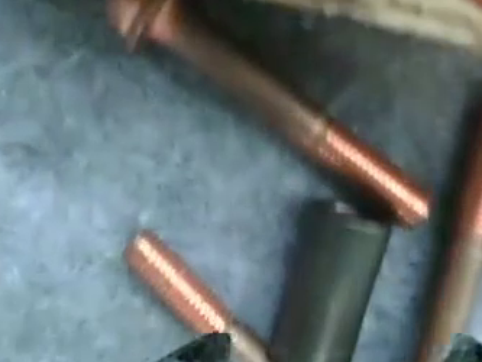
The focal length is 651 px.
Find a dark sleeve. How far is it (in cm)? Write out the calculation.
Pixel: (330, 288)
Edge pixels: (284, 282), (365, 308)
Apparent size = sqrt((365 - 284)^2 + (308 - 282)^2) = 85 px
Real size ≈ 1.8 cm
Depth = focal length * real size / apparent size = 651 * 1.8 / 85 = 13.8 cm
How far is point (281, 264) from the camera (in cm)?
14.4
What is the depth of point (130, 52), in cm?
13.4
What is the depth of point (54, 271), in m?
0.145
